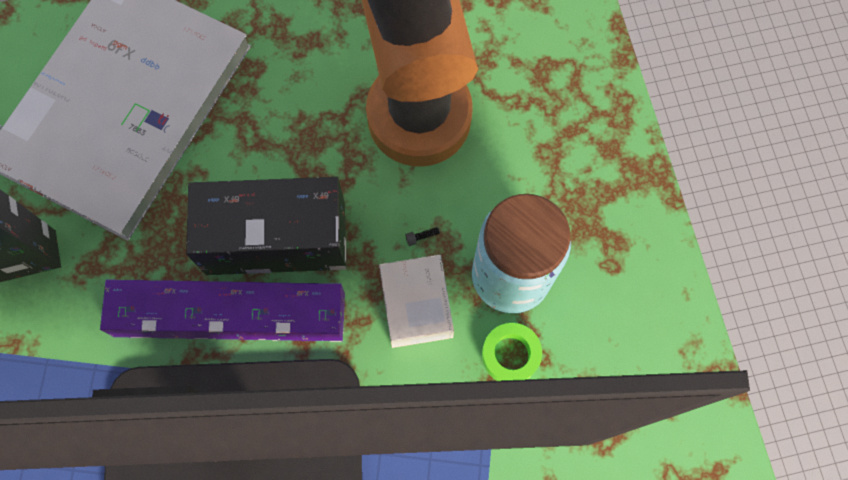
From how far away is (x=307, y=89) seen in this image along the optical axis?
34.79 inches

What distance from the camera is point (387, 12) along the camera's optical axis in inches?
24.67

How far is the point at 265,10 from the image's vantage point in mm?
907

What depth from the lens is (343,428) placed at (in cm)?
43.3

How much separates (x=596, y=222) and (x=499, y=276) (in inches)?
6.84

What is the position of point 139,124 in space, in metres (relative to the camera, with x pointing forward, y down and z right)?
(0.848, -0.108, -0.266)

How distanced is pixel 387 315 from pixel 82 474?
11.68 inches

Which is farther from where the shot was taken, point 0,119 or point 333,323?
point 0,119

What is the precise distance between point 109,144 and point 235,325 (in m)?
0.22

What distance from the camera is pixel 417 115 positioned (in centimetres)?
79.5

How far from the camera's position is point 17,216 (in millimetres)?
754

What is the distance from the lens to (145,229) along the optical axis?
0.84 meters

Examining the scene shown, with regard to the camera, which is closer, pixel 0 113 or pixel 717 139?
pixel 0 113

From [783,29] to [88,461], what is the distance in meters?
1.79

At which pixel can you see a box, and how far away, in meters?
(416, 301), 0.790 meters

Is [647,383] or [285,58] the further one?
[285,58]

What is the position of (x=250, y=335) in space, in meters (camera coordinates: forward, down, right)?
(0.793, 0.084, -0.152)

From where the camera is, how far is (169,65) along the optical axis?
0.86m
